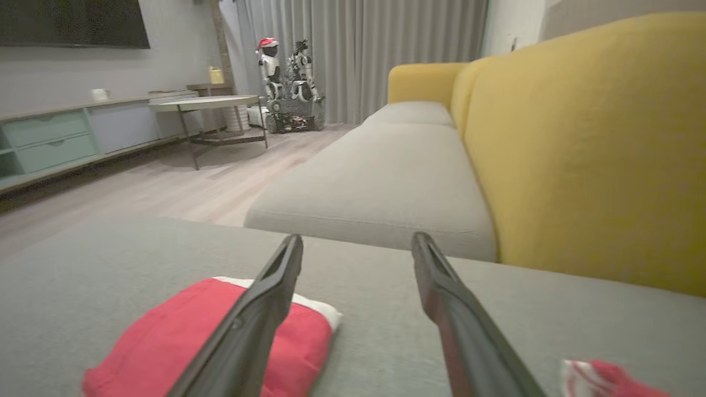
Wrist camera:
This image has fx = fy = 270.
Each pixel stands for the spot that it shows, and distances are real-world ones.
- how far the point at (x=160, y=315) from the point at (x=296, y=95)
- 345.5 centimeters
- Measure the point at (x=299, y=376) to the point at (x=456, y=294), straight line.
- roughly 15.8 centimeters
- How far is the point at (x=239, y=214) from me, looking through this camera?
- I'd say 133.7 centimeters.
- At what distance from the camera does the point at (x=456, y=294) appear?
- 7.8 centimeters.
